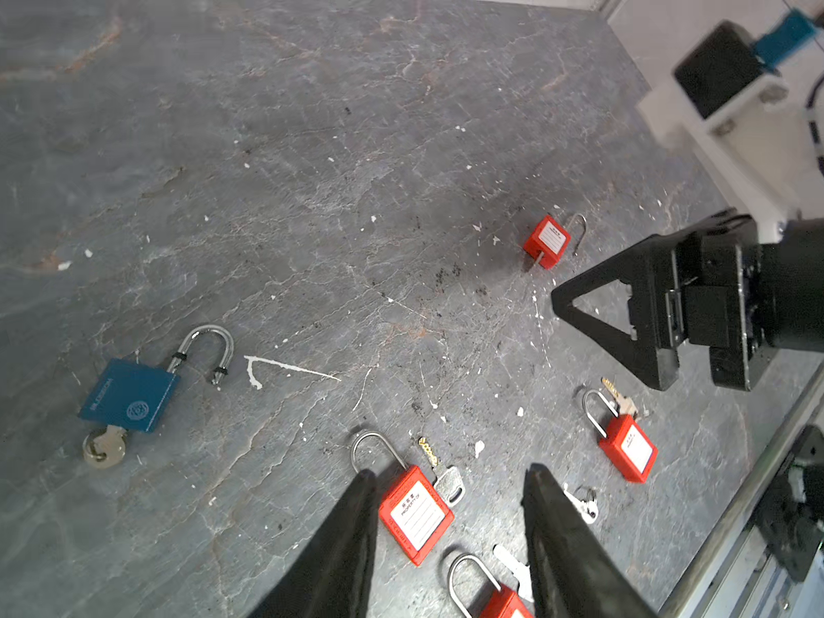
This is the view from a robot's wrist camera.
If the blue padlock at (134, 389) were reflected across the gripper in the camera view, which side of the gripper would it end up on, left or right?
right

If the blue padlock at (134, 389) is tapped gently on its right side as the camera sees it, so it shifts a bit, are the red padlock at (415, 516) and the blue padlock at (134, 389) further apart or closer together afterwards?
further apart

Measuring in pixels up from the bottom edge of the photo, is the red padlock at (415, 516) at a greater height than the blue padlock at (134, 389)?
no

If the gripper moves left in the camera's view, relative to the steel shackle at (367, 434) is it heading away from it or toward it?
toward it

